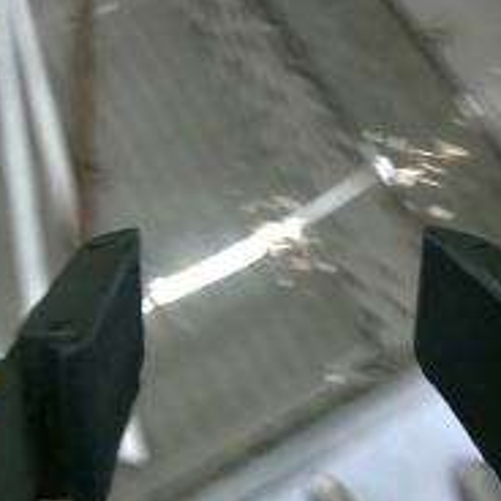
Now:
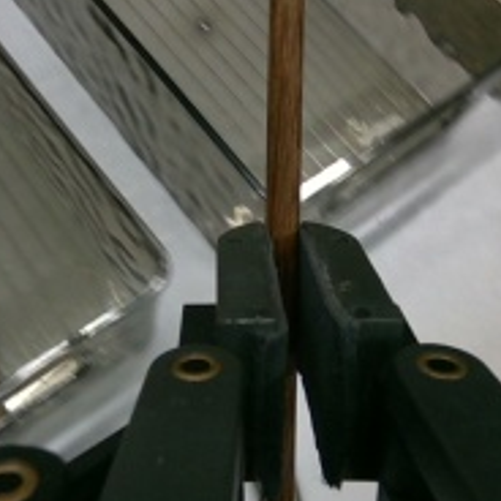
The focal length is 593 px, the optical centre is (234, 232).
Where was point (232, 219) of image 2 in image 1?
hidden
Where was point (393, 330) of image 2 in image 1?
on the gripper
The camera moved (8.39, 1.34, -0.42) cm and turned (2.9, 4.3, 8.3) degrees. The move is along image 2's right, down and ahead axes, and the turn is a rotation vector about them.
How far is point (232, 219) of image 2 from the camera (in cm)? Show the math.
Same point in image 1: hidden, so can't triangulate
Estimated depth ~ 23.2 cm
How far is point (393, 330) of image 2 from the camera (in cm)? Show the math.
Same point in image 1: it moves with the camera, so can't triangulate
Estimated depth ~ 7.2 cm
